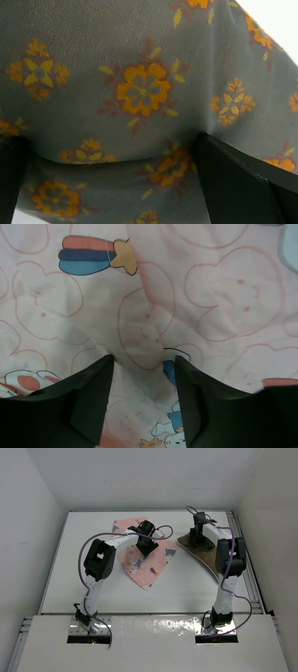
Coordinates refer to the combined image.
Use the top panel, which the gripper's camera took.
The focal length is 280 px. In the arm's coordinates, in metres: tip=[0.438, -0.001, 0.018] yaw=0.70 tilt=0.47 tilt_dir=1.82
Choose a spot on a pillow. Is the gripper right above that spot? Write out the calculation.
Pillow: pixel (96, 30)
Spot straight below the gripper: (109, 139)
Gap right in the picture ≈ -0.008 m
Gap up in the picture ≈ 0.060 m
Picture right, in the arm's axes = (cos(yaw), sin(yaw)) = (cos(0.70), sin(0.70)) = (0.765, 0.644)
Picture up, in the arm's axes = (-sin(yaw), cos(yaw)) = (-0.644, 0.765)
Move = gap right * picture right + gap up * picture up = -0.008 * (0.765, 0.644) + 0.060 * (-0.644, 0.765) = (-0.045, 0.041) m
New position = tip + move = (0.438, -0.001) + (-0.045, 0.041) = (0.393, 0.040) m
Distance to move = sqrt((-0.045)^2 + 0.041^2) = 0.061 m
Lined up (within 0.02 m)? 0.061 >= 0.02, so no
